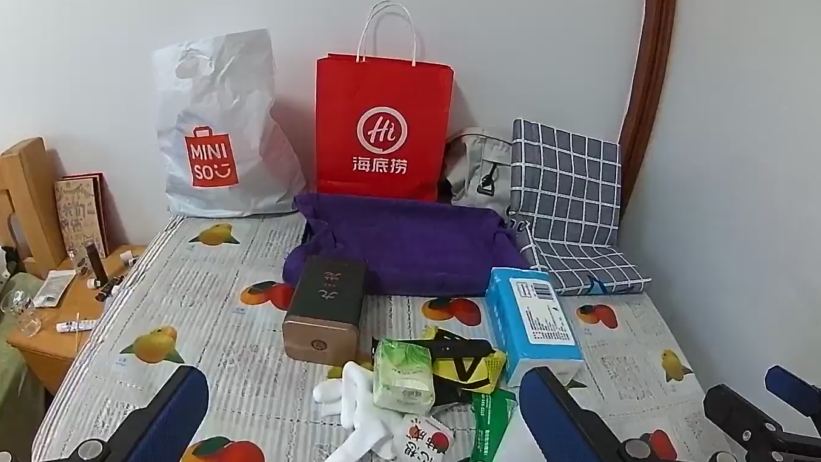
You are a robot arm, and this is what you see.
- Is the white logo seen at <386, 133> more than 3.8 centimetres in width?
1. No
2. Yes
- 2
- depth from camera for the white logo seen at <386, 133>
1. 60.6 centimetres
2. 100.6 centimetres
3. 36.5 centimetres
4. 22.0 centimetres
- 1
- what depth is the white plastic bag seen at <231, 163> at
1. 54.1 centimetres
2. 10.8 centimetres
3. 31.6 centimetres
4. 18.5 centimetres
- 1
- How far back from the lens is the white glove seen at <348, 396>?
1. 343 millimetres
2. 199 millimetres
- 1
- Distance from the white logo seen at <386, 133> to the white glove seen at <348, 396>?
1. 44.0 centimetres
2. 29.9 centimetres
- 1
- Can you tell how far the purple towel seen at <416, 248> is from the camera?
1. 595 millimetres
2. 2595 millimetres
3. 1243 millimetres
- 1
